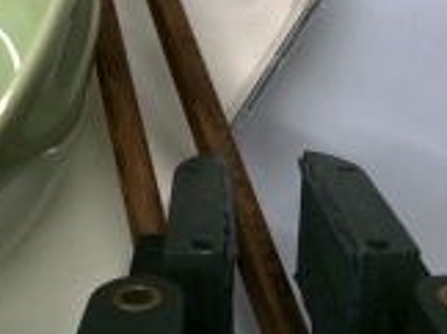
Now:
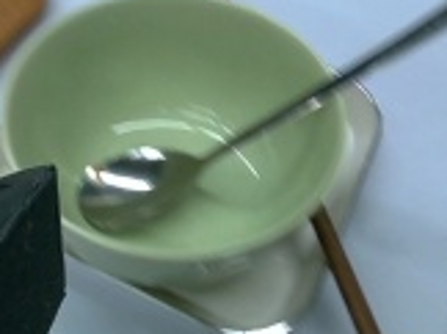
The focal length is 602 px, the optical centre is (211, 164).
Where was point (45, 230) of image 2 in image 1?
on the gripper
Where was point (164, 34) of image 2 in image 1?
out of view
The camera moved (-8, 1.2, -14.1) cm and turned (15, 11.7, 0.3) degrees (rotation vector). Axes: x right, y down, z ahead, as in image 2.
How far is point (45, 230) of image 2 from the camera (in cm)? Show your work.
Same point in image 1: it moves with the camera, so can't triangulate
Depth by eye ~ 9.1 cm
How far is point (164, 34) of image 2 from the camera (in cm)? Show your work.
Same point in image 1: out of view, so can't triangulate
Depth by eye ~ 25.0 cm
